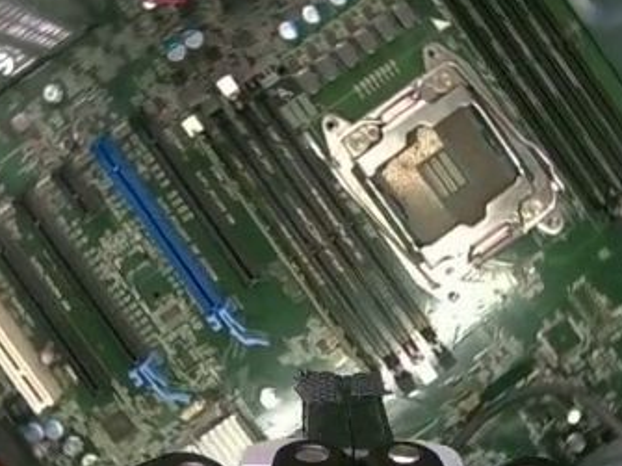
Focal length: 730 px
Between the processor socket and the image centre, which has the larger pixel x-coordinate, the centre or the object?
1: the object
2: the centre
1
Would the horizontal pixel coordinate of the centre be smaller than that of the processor socket?
1: yes
2: no
1
